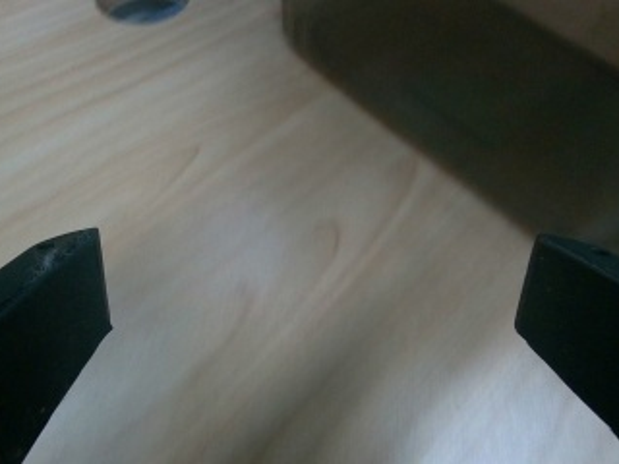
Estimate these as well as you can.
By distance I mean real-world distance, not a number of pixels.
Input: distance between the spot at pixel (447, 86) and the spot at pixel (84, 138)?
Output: 16.9 centimeters
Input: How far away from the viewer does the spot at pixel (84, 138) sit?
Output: 16.8 centimeters
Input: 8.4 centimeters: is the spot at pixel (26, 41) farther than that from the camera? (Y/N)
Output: Y
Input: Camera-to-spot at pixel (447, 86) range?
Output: 21.0 centimeters
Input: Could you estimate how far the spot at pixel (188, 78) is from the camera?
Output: 19.2 centimeters
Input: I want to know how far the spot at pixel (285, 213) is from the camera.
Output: 16.3 centimeters
